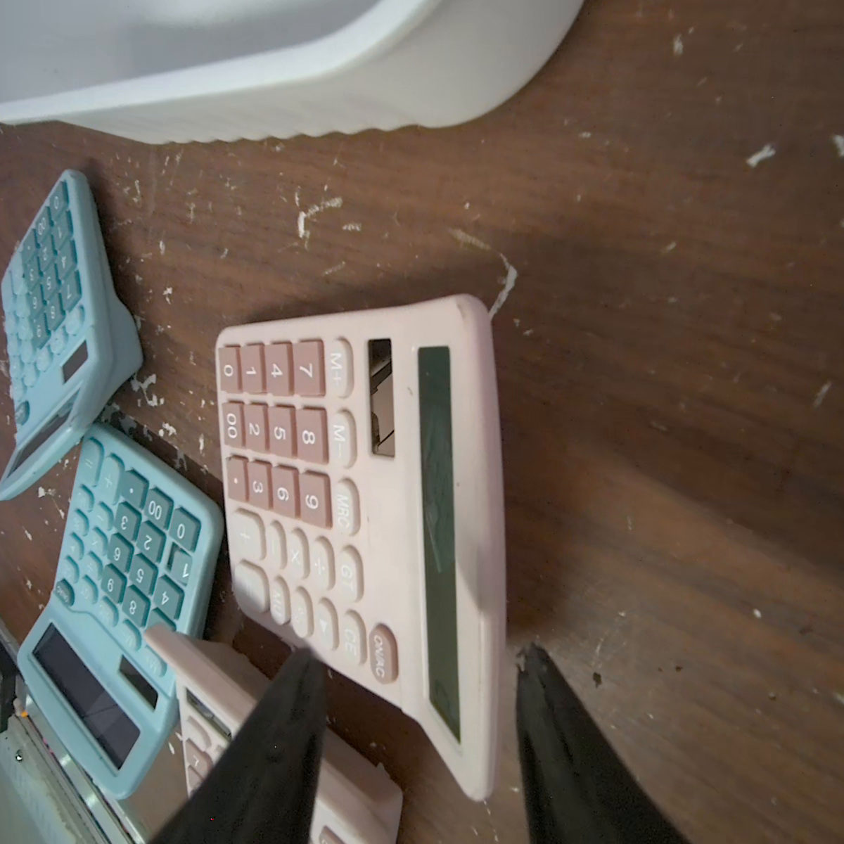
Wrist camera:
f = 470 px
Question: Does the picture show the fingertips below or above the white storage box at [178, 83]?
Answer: below

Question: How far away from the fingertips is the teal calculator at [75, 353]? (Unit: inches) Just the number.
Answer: 9.4

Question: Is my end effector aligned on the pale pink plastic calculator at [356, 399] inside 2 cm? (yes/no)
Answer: no

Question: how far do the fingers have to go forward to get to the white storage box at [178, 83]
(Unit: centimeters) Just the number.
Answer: 7.1

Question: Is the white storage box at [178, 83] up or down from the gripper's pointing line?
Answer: up

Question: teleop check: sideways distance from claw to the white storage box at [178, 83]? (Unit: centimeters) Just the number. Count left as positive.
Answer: 5.8

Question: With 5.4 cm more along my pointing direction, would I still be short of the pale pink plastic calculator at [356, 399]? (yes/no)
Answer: yes

